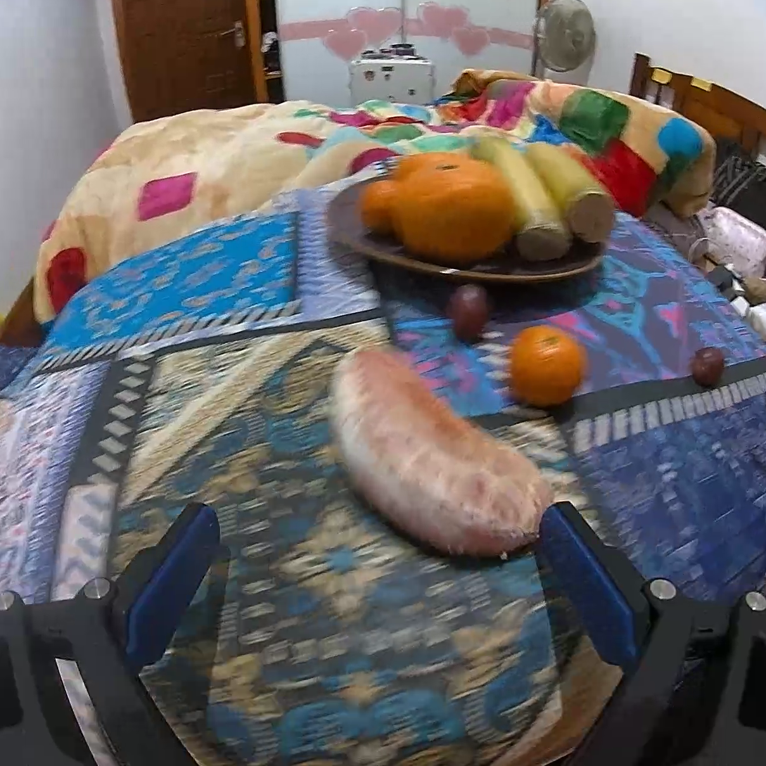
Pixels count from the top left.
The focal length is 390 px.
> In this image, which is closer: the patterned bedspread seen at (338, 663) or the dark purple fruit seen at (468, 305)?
the patterned bedspread
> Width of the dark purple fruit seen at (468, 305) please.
1.9 cm
